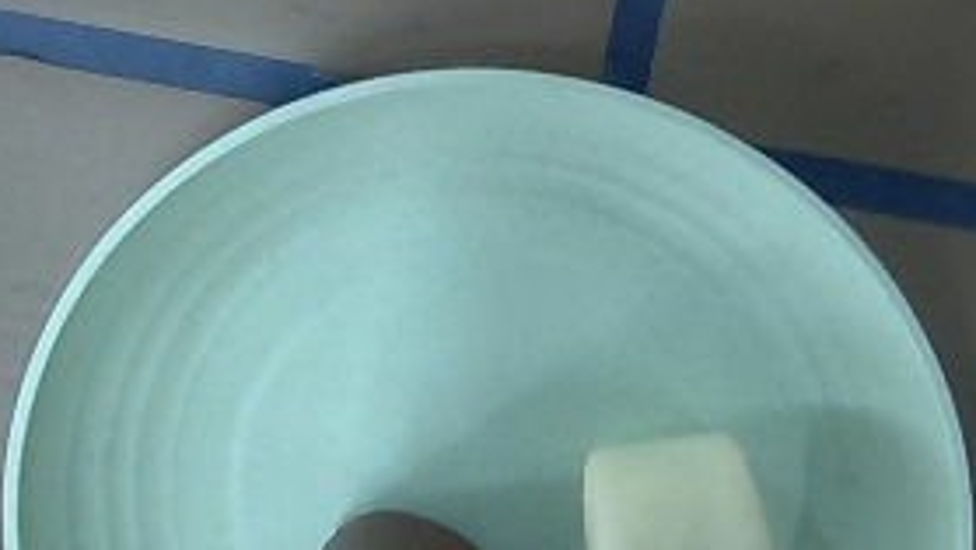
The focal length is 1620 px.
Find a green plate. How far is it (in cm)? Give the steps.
Location: (425, 289)
Endpoints: (5, 521), (967, 521)
Size in pixels = 967 − 5 = 962 px
True size ≈ 19.8 cm
Distance = focal length × true size / size in pixels = 1620 × 19.8 / 962 = 33.3 cm
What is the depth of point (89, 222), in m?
0.354
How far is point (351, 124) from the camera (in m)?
0.326
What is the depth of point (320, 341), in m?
0.353
